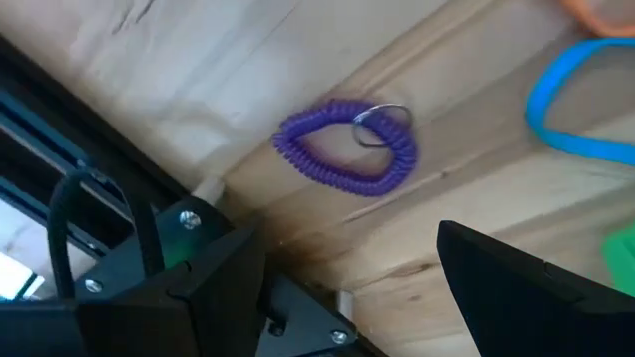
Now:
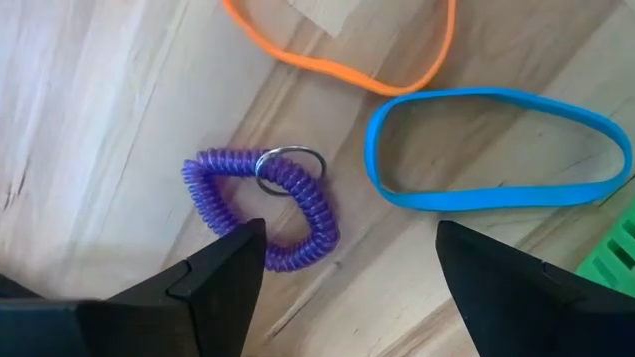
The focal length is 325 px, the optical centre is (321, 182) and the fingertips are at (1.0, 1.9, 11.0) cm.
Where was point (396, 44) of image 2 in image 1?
out of view
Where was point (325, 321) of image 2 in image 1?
[402, 218]
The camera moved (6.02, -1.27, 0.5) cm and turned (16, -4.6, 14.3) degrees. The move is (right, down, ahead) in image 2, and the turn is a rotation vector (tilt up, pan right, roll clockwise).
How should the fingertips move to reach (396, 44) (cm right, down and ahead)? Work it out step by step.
Match in image 1: out of view, so can't triangulate
Depth ≈ 9.4 cm
Right of the camera = (x - centre x) * depth / focal length = (396 - 321) * 9.4 / 325 = 2.2 cm
Down from the camera = (y - centre y) * depth / focal length = (44 - 182) * 9.4 / 325 = -4.0 cm
From the fingertips = (right, down, depth) - fingertips = (2.2, -4.0, 9.4) - (1.0, 1.9, 11.0) = (1.2, -5.9, -1.6) cm
Would closing now pinch that exact spot? no
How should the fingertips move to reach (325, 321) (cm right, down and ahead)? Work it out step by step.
Match in image 1: (402, 218)
Lens distortion: small
With the camera's turn undone = (402, 218) rotated by (-16, 4.6, -14.3) degrees = (456, 289)
Shift in x = 456 - 325 = 131 px
Pixels from centre = 456 - 321 = 135 px
Depth = (focal length * move right - pixels from centre * move ahead) / shift = (325 * 6.02 - 135 * 0.5) / 131 = (1956.5 - 67.5) / 131 = 1889 / 131 = 14.4 cm
Right of the camera = (x - centre x) * depth / focal length = (325 - 321) * 14.4 / 325 = 0.2 cm
Down from the camera = (y - centre y) * depth / focal length = (321 - 182) * 14.4 / 325 = 6.2 cm
From the fingertips = (right, down, depth) - fingertips = (0.2, 6.2, 14.4) - (1.0, 1.9, 11.0) = (-0.8, 4.3, 3.4) cm
Would closing now pinch that exact spot? no
